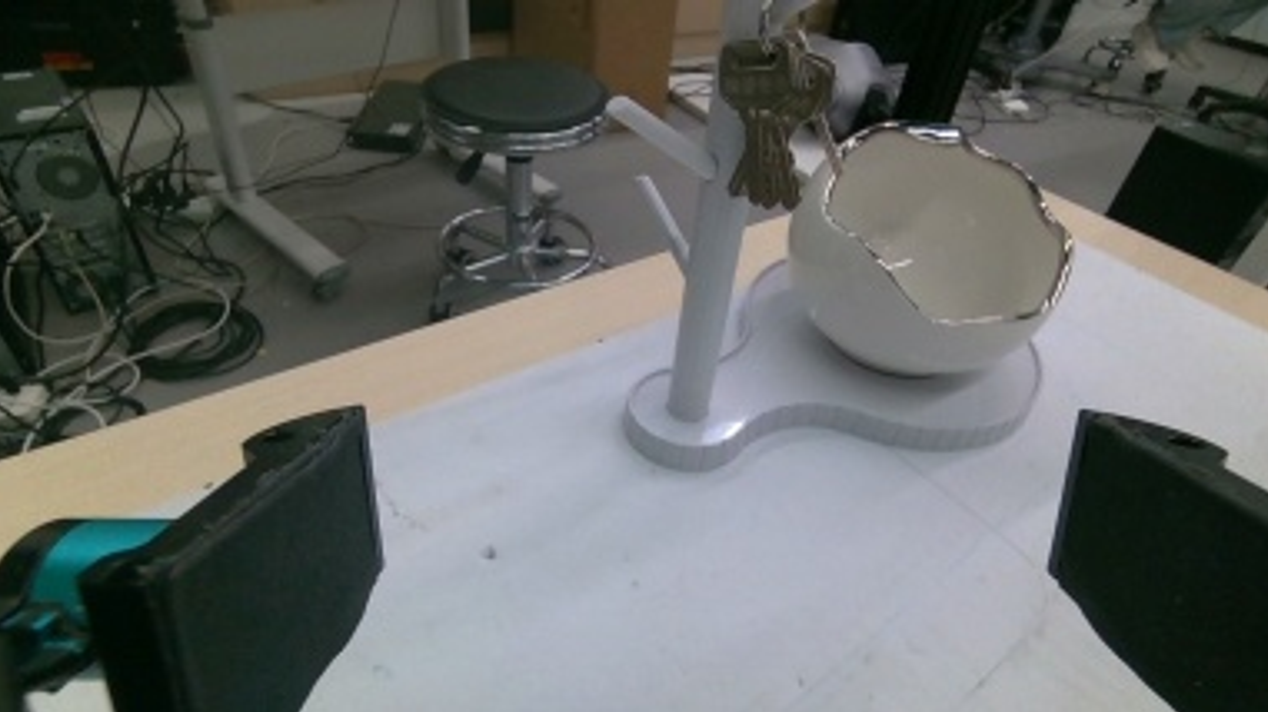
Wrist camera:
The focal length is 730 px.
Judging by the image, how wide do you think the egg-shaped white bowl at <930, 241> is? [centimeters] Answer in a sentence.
For the egg-shaped white bowl at <930, 241>, the width is 12.6 cm.
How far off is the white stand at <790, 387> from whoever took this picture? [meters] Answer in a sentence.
The white stand at <790, 387> appears at a camera distance of 0.361 m.
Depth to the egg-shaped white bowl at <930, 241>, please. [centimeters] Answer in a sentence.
The depth of the egg-shaped white bowl at <930, 241> is 40.2 cm.
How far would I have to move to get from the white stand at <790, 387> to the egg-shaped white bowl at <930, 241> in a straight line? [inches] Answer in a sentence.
Between the white stand at <790, 387> and the egg-shaped white bowl at <930, 241>, the distance is 5.0 in.
